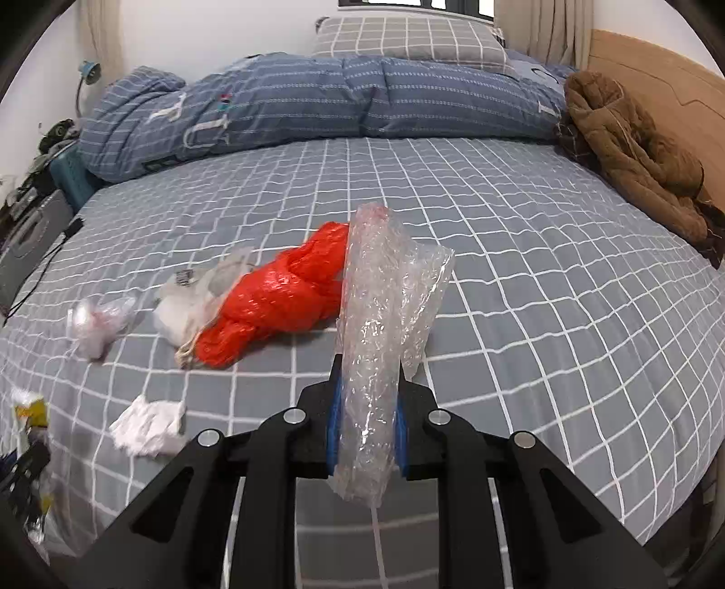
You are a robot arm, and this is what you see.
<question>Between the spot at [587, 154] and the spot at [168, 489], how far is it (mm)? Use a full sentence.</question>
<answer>The spot at [168, 489] and the spot at [587, 154] sit about 938 millimetres from each other.</answer>
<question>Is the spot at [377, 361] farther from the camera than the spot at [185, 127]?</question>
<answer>No.</answer>
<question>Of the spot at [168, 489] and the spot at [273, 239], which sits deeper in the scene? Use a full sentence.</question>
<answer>Comparing the spot at [168, 489] with the spot at [273, 239], the object at greater depth is the spot at [273, 239].</answer>
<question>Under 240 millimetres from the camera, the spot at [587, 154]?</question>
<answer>No.</answer>
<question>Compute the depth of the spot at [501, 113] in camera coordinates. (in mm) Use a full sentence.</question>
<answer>The z-distance from the camera to the spot at [501, 113] is 568 millimetres.</answer>
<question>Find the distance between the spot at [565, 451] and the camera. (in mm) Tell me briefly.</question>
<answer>The depth of the spot at [565, 451] is 141 millimetres.</answer>
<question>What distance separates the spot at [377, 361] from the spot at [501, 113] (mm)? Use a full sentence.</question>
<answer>The Euclidean distance from the spot at [377, 361] to the spot at [501, 113] measures 774 millimetres.</answer>
